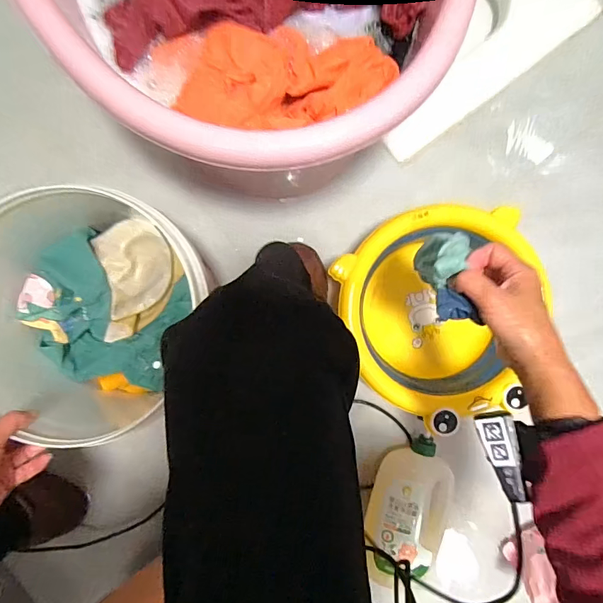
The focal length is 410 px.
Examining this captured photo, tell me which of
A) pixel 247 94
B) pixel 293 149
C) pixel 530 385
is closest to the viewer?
pixel 530 385

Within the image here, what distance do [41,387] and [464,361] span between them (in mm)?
595

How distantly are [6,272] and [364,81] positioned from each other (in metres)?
0.462

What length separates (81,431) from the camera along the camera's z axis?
0.510 m

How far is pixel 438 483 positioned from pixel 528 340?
0.384 metres

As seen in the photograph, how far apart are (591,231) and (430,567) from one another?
596 millimetres

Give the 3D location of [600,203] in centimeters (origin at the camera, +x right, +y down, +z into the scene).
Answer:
(50.1, -16.4, 69.3)

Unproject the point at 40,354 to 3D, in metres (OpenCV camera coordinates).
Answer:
(-0.334, 0.068, 0.530)

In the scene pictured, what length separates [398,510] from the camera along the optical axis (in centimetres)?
59.9

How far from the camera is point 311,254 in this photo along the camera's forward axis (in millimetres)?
639

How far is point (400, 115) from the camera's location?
0.378 m

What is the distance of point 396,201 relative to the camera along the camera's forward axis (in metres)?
0.684

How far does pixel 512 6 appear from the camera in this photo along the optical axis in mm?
681

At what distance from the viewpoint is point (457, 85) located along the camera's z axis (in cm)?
68.7

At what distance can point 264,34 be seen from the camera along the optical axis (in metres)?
0.444

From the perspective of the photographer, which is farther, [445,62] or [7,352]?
[7,352]

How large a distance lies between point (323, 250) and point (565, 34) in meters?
0.532

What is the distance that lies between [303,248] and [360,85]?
0.266m

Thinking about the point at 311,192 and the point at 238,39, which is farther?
the point at 311,192

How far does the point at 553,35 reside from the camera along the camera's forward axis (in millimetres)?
679

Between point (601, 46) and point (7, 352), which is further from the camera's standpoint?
point (601, 46)

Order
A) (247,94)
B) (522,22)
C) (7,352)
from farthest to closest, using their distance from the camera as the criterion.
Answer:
1. (522,22)
2. (7,352)
3. (247,94)

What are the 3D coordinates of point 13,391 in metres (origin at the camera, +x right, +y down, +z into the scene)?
(-0.324, 0.101, 0.467)
